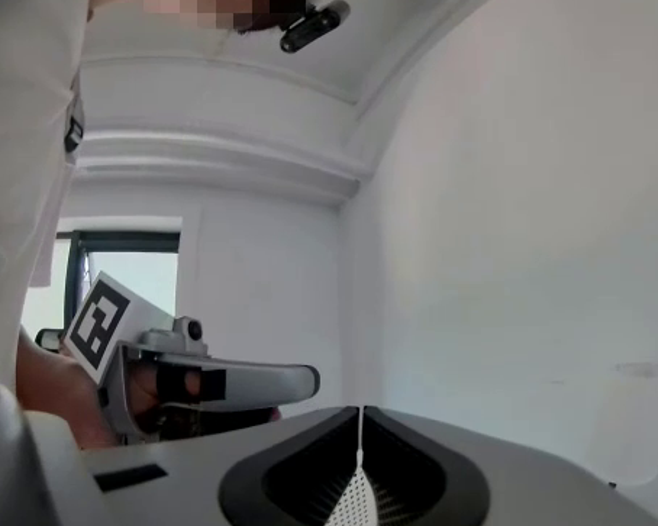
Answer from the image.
> Could you check if pixel (431, 139) is closer to the camera than 20 inches? Yes or no?
no
> Find the distance between pixel (538, 163) and the camera. Report lengths in inches. Digits only.
16.9
> Give me the difference in range between pixel (276, 331) and the wall at (539, 223), the first being farther. Report lengths in inches. Digits only.
35.5
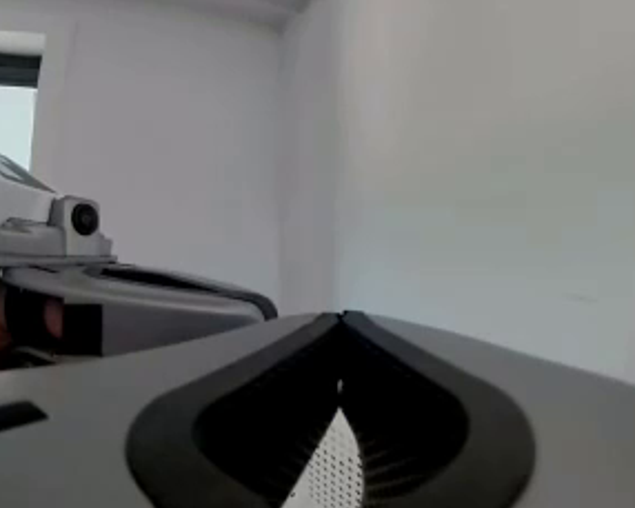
> Could you check if pixel (553, 307) is closer to the camera than 30 inches? Yes or no?
yes
> Find the distance between pixel (325, 278) and the camera. Report lengths in inches. Digits only.
50.1
> Give me the difference in range between pixel (220, 12) and pixel (325, 12), the first being farther. Report lengths in inches. Digits only.
6.8
